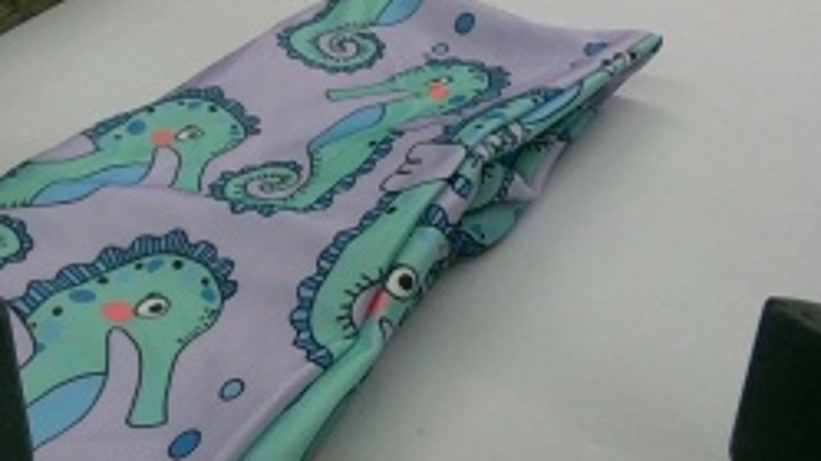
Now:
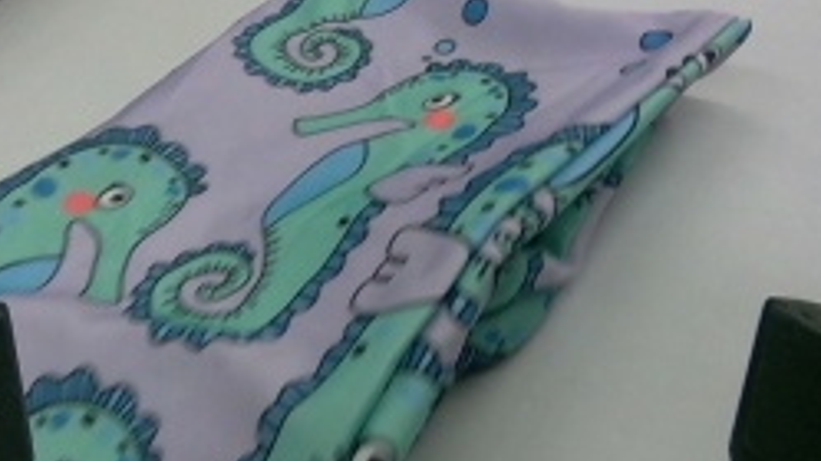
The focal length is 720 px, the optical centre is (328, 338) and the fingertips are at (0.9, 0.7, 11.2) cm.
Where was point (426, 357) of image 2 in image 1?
[438, 216]
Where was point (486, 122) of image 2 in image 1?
[473, 94]
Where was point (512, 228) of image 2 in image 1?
[495, 141]
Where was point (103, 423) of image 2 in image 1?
[191, 265]
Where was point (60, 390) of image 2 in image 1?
[158, 244]
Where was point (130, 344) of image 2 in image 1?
[213, 213]
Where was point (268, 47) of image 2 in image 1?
[304, 41]
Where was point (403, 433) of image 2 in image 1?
[422, 264]
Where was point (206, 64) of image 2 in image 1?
[255, 50]
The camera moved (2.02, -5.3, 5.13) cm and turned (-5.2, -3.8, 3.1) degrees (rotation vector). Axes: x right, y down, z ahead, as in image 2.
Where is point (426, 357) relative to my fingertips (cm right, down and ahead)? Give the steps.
Match in image 1: (438, 216)
Lens distortion: small
Without the rotation = (438, 216) rotated by (5.2, 3.8, -3.1) degrees = (481, 138)
Shift in y = 138 - 357 = -219 px
Pixels from centre = 138 - 338 = -200 px
Depth = (focal length · move down - pixels from centre · move ahead) / shift = (720 · (-5.3) - (-200) · 5.13) / (-219) = (-3816 - (-1026)) / (-219) = -2790 / (-219) = 12.7 cm
Right of the camera = (x - centre x) · depth / focal length = (426 - 328) · 12.7 / 720 = 1.7 cm
Down from the camera = (y - centre y) · depth / focal length = (357 - 338) · 12.7 / 720 = 0.3 cm
Offset = (right, down, depth) - fingertips = (1.7, 0.3, 12.7) - (0.9, 0.7, 11.2) = (0.8, -0.4, 1.5) cm
Between the fingers? maybe
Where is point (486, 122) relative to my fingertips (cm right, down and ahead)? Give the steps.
Match in image 1: (473, 94)
Lens distortion: small
Without the rotation = (473, 94) rotated by (5.2, 3.8, -3.1) degrees = (514, 5)
Shift in y = 5 - 122 = -117 px
Pixels from centre = 5 - 338 = -333 px
Depth = (focal length · move down - pixels from centre · move ahead) / shift = (720 · (-5.3) - (-333) · 5.13) / (-117) = (-3816 - (-1708.29)) / (-117) = -2107.71 / (-117) = 18.0 cm
Right of the camera = (x - centre x) · depth / focal length = (486 - 328) · 18.0 / 720 = 4.0 cm
Down from the camera = (y - centre y) · depth / focal length = (122 - 338) · 18.0 / 720 = -5.4 cm
Offset = (right, down, depth) - fingertips = (4.0, -5.4, 18.0) - (0.9, 0.7, 11.2) = (3.1, -6.1, 6.8) cm
Between the fingers? no
